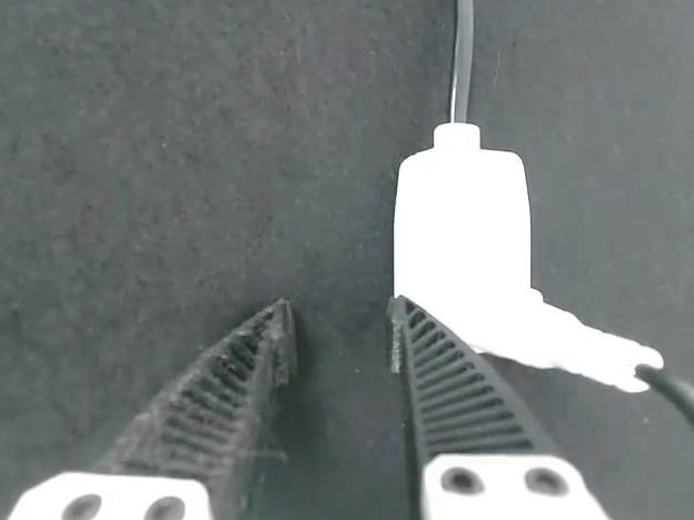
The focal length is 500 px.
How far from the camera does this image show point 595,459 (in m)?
0.175

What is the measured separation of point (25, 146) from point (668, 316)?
0.211 meters

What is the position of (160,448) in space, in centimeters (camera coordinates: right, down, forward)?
(-3.1, 3.2, 8.5)

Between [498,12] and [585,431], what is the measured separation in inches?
5.57

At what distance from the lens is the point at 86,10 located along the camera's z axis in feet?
0.385

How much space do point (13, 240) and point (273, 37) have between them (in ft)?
0.265

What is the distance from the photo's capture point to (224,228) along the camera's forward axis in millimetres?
130

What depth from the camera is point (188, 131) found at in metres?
0.126

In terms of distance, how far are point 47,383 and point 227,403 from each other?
50 millimetres

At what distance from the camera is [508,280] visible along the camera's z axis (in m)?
0.146

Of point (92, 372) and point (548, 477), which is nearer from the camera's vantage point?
point (548, 477)

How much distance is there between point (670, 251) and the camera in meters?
0.190

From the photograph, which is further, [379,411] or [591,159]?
[591,159]

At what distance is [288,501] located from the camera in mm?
135

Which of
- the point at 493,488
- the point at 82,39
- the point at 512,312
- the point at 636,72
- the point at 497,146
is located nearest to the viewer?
the point at 493,488

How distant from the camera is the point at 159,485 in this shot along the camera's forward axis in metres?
0.076

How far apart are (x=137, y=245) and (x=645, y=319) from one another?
17.2 centimetres

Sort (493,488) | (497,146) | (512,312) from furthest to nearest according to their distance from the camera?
(497,146) → (512,312) → (493,488)

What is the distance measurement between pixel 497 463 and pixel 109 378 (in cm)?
8.9

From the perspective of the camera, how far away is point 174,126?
12.5 centimetres

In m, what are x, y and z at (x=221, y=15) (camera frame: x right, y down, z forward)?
(-0.032, -0.063, 0.129)

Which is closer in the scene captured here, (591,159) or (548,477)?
(548,477)

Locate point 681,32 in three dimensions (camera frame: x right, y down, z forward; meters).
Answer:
(0.128, -0.087, 0.193)
